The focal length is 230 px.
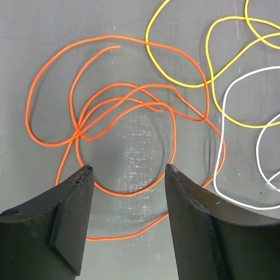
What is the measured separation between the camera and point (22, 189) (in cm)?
16.4

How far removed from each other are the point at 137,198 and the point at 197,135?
79 millimetres

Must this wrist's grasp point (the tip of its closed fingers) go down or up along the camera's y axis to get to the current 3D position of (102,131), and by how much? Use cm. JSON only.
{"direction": "up", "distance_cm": 2.7}

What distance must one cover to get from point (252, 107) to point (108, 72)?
149 millimetres

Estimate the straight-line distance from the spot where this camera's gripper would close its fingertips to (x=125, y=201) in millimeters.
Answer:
54

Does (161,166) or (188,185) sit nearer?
(188,185)

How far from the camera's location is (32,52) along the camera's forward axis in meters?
0.161

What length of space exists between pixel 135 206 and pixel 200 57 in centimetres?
14.5

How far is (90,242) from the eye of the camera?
0.605 ft

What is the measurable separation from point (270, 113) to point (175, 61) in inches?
4.65

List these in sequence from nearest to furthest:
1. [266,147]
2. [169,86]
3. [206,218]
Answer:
[206,218] → [169,86] → [266,147]

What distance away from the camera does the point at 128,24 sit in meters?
0.185

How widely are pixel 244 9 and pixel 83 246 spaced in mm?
247

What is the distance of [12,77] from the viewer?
0.517ft

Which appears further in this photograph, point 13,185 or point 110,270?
point 110,270

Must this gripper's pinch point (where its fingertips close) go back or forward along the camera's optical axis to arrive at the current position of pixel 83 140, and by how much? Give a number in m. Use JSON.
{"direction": "forward", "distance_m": 0.028}

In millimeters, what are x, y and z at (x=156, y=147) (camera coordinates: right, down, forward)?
(14, 6, 199)

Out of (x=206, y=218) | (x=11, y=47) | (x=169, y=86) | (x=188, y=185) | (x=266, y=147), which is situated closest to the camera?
(x=206, y=218)

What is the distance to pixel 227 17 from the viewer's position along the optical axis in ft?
0.708

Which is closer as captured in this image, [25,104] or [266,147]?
[25,104]

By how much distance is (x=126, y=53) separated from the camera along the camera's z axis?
7.30 inches

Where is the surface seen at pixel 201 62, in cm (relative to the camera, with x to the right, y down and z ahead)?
(5.6, -7.1, 21.0)

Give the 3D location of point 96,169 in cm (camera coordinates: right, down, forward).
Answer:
(-3.5, 2.4, 18.2)

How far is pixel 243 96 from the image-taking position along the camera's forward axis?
22.8 cm

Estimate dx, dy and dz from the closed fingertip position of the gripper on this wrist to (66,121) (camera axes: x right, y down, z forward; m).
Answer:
(-0.049, -0.034, 0.023)

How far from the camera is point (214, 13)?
21.2 centimetres

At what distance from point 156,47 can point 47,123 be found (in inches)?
4.34
